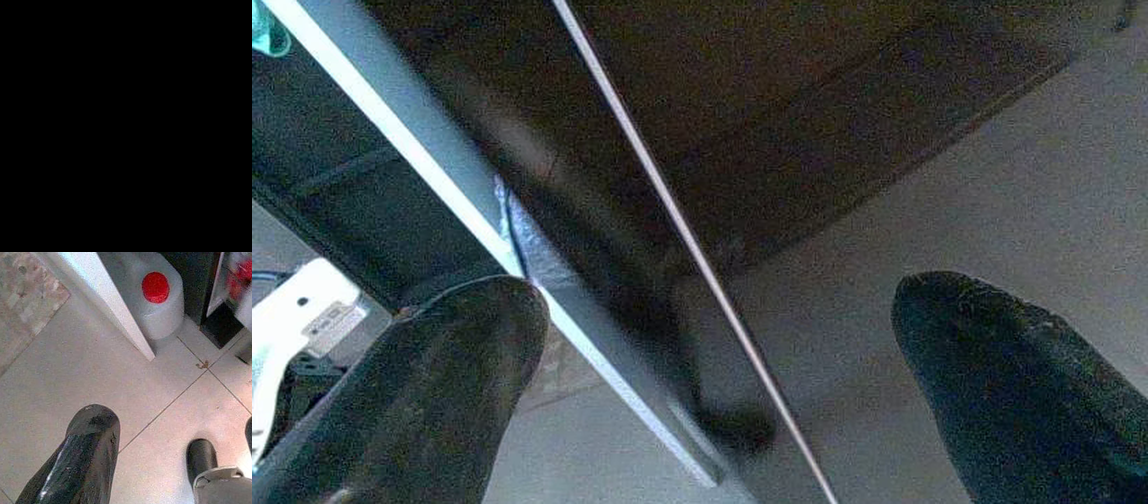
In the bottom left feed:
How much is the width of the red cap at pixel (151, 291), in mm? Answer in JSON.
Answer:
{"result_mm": 43}
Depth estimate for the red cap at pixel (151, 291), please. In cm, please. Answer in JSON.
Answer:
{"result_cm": 45}
